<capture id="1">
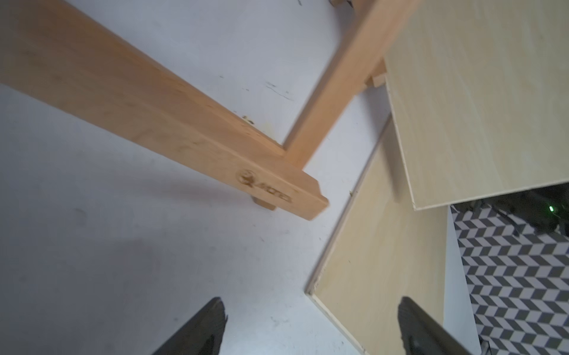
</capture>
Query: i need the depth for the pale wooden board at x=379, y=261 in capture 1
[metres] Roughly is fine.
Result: 0.26 meters
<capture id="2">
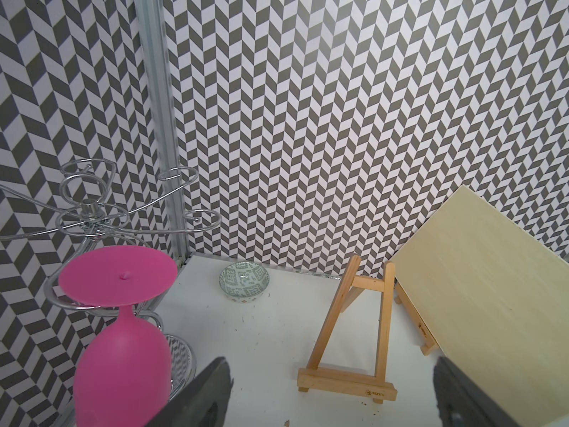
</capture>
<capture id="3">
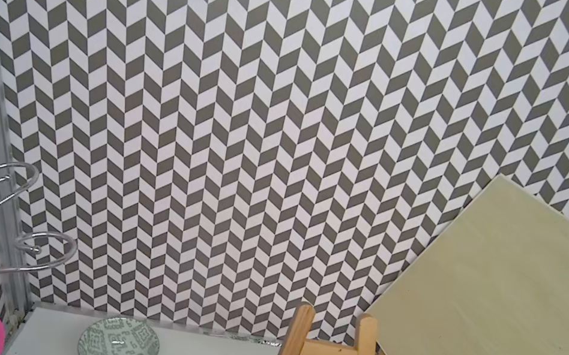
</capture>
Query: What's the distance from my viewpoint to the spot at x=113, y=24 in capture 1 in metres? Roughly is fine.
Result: 0.13 meters
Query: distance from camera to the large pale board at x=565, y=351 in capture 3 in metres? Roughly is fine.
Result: 0.52 meters
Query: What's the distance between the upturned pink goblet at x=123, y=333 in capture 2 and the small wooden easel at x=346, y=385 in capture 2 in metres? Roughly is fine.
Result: 0.38 meters
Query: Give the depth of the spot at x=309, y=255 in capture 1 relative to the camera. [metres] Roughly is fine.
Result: 0.20 meters
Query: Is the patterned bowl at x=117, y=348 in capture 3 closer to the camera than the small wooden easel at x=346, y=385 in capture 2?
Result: no
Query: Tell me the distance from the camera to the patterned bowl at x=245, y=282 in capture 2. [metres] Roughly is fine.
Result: 0.66 meters
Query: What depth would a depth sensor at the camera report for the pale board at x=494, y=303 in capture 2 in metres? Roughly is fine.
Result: 0.44 meters
